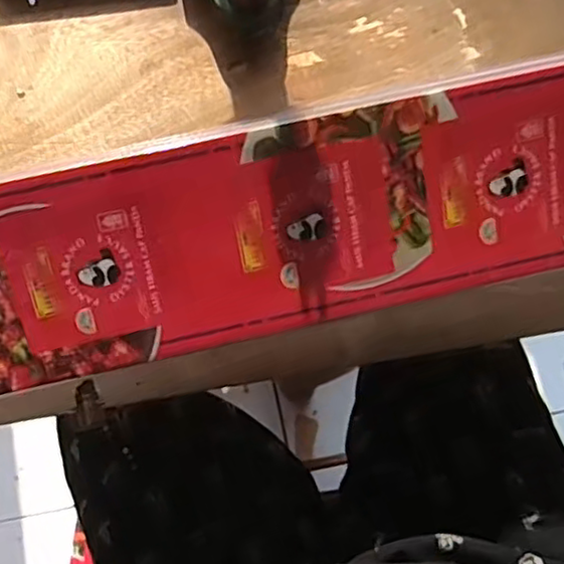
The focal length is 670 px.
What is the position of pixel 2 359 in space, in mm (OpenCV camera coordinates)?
(-148, 41, 340)

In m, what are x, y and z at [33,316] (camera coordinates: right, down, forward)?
(-0.129, 0.018, 0.337)

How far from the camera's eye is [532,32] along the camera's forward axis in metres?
0.515

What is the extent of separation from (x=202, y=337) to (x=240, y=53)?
23.5cm

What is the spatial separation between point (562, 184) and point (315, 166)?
0.449 feet

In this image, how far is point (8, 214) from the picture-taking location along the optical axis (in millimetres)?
323

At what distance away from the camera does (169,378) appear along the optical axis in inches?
17.16

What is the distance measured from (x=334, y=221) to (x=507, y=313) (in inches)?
7.07

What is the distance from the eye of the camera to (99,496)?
0.521 m

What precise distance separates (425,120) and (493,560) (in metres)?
0.312

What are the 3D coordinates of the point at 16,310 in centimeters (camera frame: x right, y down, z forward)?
(-13.8, 1.5, 33.5)

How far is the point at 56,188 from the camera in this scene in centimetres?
32.4

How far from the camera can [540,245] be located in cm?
38.6

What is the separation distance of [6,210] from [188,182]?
0.091 m

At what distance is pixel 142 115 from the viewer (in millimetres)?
476

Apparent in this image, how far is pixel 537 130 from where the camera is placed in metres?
0.369

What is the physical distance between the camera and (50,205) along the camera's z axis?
12.83 inches
